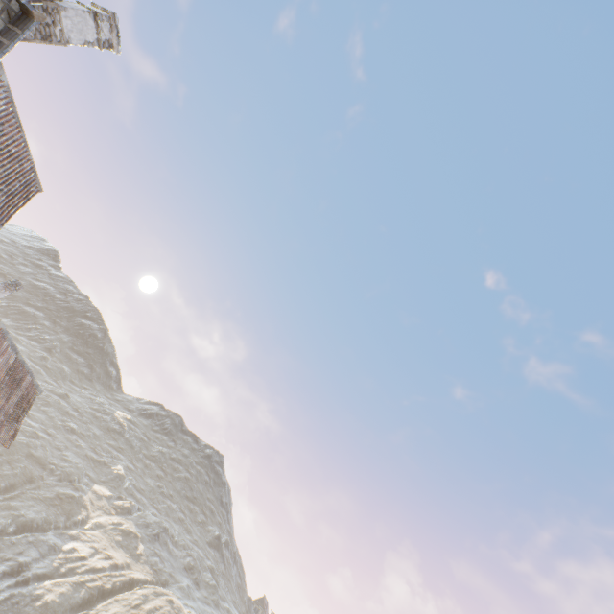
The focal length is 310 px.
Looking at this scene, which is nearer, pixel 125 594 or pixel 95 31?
pixel 95 31

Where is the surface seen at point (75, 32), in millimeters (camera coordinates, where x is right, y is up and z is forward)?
(-9563, 11345, 12672)

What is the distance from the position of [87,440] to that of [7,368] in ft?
206

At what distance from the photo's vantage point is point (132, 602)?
120ft

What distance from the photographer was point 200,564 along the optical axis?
64000mm

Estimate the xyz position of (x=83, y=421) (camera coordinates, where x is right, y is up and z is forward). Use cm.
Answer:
(-5145, -2644, 7081)

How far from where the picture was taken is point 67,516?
42.1m

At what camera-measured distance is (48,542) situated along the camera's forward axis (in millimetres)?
35531

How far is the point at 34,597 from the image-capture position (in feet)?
95.6

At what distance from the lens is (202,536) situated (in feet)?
262

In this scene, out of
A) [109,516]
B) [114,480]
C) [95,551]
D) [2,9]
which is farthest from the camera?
[114,480]

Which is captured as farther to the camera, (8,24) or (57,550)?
(57,550)

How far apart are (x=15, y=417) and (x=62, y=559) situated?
95.9 ft

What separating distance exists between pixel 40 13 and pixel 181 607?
197 feet

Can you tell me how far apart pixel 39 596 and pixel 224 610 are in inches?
1691

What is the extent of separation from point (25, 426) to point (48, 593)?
2891cm

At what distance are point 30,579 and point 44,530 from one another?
28.4 feet

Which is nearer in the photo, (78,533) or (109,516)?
(78,533)

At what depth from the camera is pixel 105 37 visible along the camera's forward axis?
534 inches

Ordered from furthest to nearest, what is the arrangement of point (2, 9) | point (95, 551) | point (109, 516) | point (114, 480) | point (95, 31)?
point (114, 480) → point (109, 516) → point (95, 551) → point (95, 31) → point (2, 9)

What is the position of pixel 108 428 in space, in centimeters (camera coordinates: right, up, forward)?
(-5106, -3128, 7912)

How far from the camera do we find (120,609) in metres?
34.7

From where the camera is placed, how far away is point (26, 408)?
2009 centimetres
